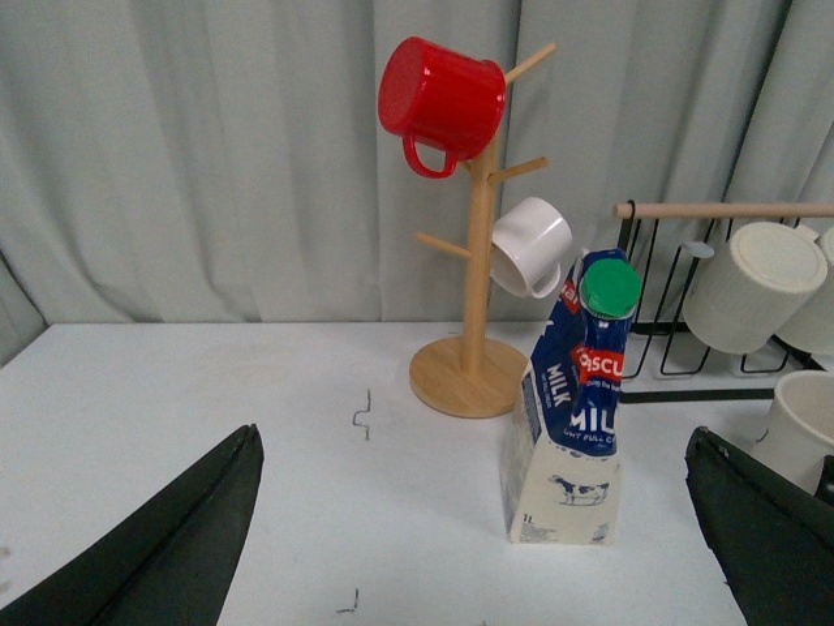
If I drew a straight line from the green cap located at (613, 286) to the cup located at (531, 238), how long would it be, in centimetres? 18.8 centimetres
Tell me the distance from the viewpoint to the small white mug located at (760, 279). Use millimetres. 403 millimetres
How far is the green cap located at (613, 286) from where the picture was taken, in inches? 10.7 inches
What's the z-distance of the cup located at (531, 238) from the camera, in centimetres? 45.1 centimetres
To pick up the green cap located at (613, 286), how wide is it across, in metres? 0.028 metres
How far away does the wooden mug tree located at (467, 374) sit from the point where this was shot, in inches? 20.2 inches
